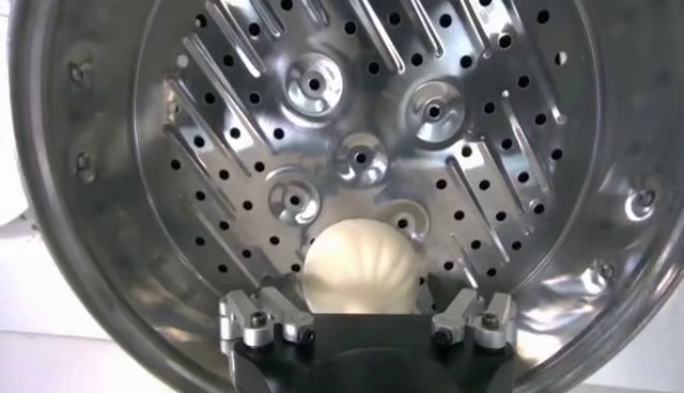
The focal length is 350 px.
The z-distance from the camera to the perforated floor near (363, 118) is 8.2 inches.
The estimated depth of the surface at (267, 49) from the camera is 7.7 inches.
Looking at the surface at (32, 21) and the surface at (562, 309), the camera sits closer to the surface at (32, 21).
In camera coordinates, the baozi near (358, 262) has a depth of 9.1 inches.
